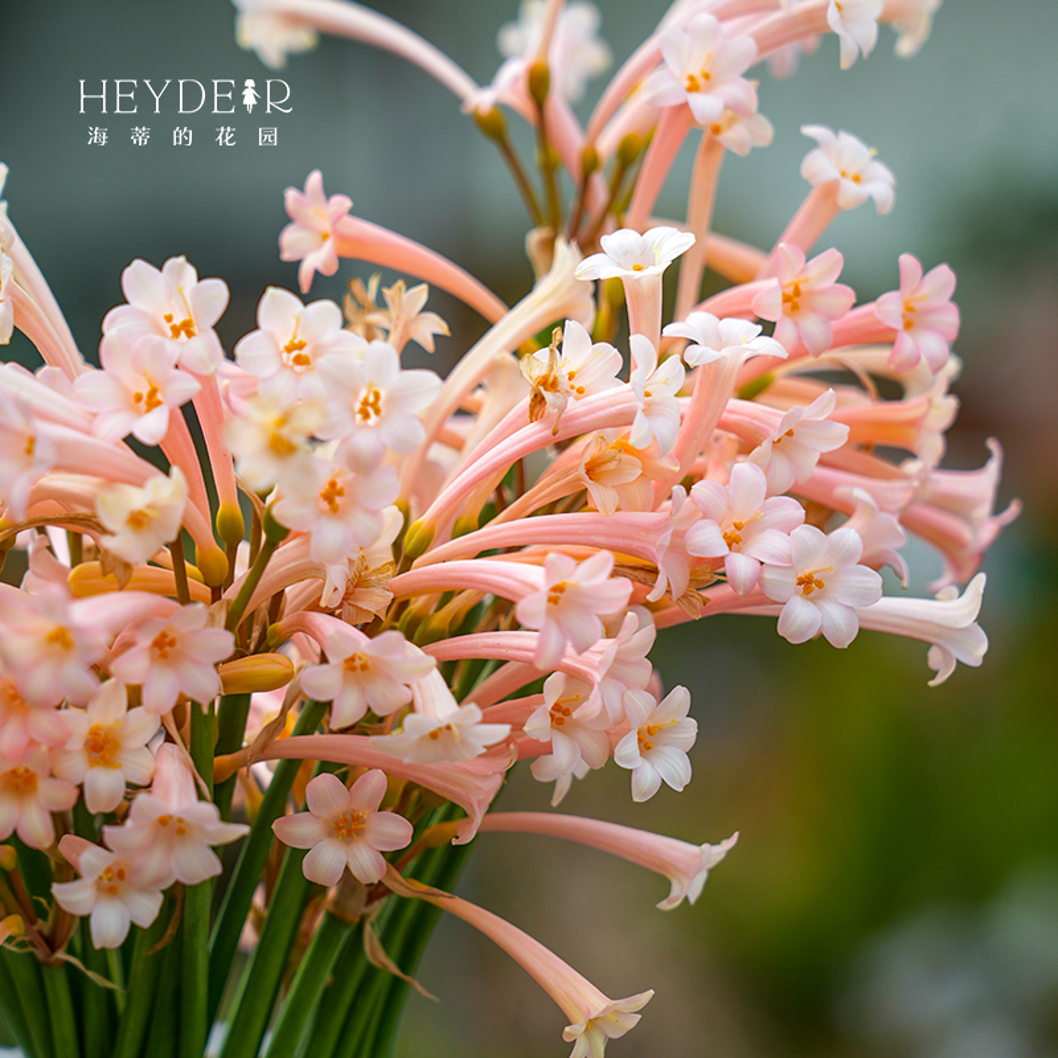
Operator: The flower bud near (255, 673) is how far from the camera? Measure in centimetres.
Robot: ~22.7 centimetres
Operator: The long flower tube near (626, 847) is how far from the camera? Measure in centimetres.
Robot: ~27.5 centimetres
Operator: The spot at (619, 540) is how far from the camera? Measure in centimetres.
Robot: ~23.2 centimetres
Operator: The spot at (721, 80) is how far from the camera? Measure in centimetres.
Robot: ~27.1 centimetres
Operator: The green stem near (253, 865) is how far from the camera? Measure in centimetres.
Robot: ~25.6 centimetres
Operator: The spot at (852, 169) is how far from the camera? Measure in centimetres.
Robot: ~27.8 centimetres
